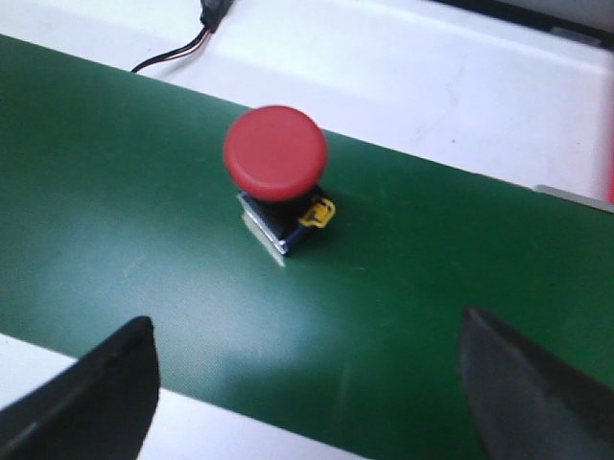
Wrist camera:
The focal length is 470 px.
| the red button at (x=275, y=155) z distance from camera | 6.4 in |
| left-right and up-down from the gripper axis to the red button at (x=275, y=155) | 0.5 in to the left and 1.4 in up |
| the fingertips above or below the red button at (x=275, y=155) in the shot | below |
